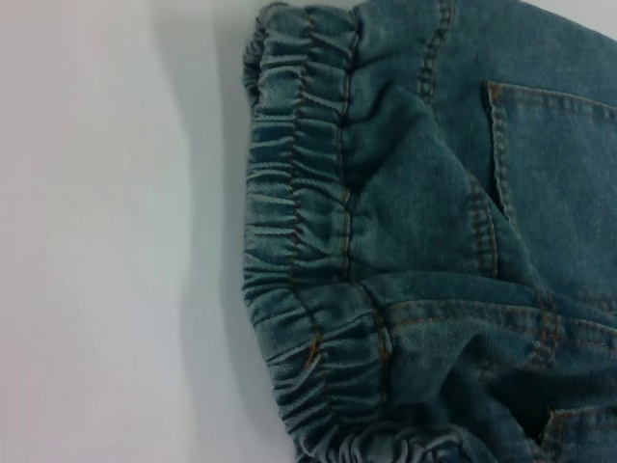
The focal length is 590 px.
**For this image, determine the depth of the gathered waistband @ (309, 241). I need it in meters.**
Around 0.235 meters.

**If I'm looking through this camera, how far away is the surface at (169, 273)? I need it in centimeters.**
Maybe 22.1 centimeters.

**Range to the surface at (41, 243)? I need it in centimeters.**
The depth is 20.5 centimeters.

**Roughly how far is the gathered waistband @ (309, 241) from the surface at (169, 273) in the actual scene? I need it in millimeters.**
56 millimeters or so.

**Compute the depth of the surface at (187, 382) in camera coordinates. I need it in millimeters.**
Around 216 millimeters.

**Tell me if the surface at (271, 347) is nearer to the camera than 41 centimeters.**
Yes.

